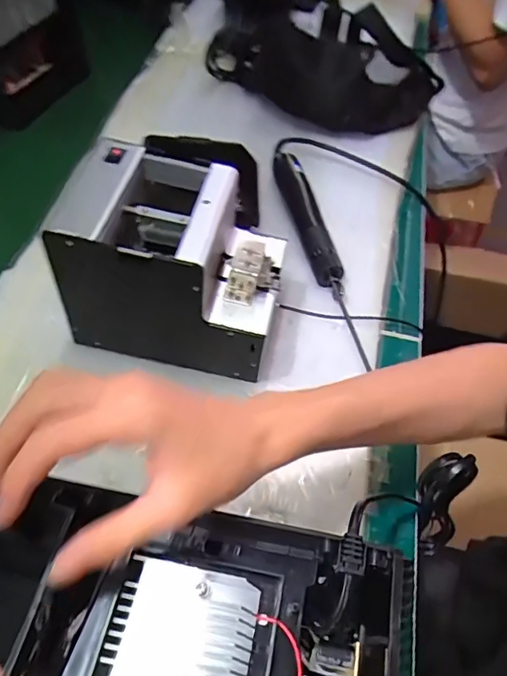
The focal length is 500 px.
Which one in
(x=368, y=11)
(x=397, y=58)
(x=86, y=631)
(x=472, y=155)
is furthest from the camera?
(x=472, y=155)

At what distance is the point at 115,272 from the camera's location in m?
0.401

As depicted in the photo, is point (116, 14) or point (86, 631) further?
point (116, 14)

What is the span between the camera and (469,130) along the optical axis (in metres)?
1.126

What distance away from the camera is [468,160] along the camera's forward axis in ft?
3.945

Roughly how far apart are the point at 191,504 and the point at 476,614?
32.0cm

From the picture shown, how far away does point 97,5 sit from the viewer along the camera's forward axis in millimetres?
899

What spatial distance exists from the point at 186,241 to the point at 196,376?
128mm

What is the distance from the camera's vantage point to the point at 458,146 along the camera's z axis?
1.172 meters

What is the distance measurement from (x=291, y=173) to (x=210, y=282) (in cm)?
25.3

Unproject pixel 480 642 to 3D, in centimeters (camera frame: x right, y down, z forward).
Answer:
(18.6, 25.0, 38.6)

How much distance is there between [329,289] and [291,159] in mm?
191

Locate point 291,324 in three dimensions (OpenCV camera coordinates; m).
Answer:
(0.040, -0.013, 0.531)

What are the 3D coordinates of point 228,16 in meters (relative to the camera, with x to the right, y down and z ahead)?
(-0.043, -0.584, 0.983)

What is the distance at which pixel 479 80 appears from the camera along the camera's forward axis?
3.449ft

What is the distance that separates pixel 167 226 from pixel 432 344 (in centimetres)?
90.2

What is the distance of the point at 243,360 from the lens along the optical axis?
0.461 meters

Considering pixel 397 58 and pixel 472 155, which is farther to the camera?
pixel 472 155

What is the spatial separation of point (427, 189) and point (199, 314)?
0.981 metres

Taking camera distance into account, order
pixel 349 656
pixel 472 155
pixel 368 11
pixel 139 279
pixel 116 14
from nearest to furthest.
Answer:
pixel 349 656
pixel 139 279
pixel 368 11
pixel 116 14
pixel 472 155

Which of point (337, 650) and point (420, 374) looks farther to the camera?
point (420, 374)

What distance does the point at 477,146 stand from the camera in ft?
3.824

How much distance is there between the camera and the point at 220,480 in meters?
0.240
